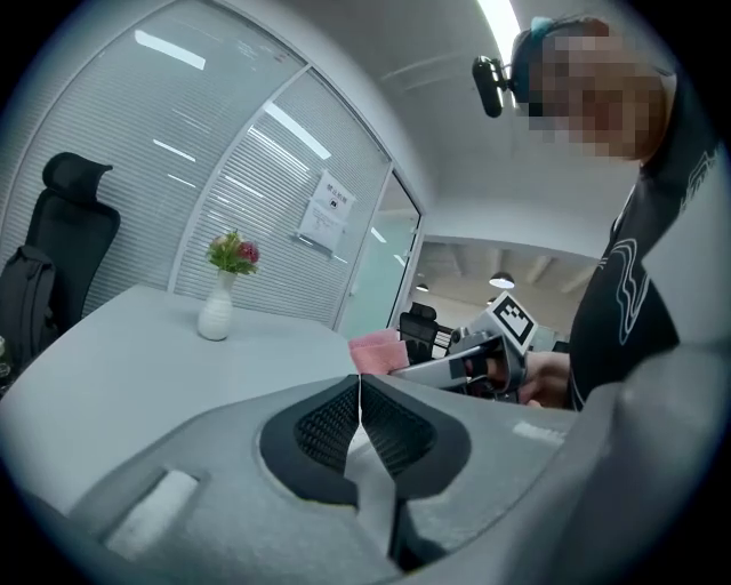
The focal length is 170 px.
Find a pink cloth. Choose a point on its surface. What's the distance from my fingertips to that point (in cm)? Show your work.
Where the fingertips would meet: at (376, 368), depth ≈ 11.0 cm
Pink cloth: at (379, 352), depth ≈ 17.1 cm
Forward = object depth - fingertip depth = 17.1 - 11.0 = 6.1 cm
Right of the fingertips ≈ 0.8 cm
Down from the fingertips ≈ 1.1 cm
Distance = sqrt(forward^2 + right^2 + down^2) = sqrt(6.1^2 + 0.8^2 + 1.1^2) = 6.2 cm
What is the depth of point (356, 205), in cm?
136.8
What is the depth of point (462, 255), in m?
3.97
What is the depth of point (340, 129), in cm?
106.8
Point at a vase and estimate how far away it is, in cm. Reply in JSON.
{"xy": [214, 320], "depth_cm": 39.0}
